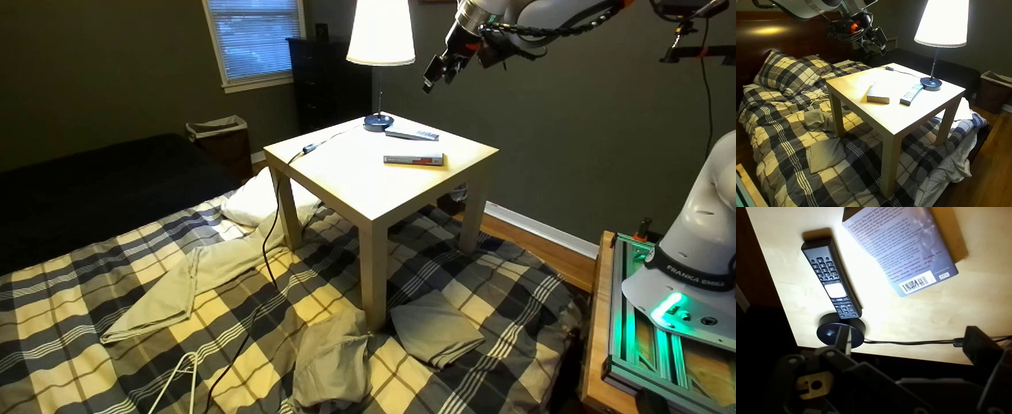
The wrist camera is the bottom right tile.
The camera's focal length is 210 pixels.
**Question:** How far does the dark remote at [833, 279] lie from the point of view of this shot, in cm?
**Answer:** Around 36.5 centimetres.

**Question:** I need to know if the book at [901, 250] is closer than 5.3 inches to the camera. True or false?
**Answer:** False.

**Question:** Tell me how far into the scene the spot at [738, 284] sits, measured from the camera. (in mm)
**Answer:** Around 1690 millimetres.

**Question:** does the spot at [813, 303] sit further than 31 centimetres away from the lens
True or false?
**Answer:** True.

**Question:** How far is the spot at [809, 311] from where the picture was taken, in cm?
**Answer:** Around 47.9 centimetres.

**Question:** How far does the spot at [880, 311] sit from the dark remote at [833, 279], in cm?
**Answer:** Around 14.5 centimetres.

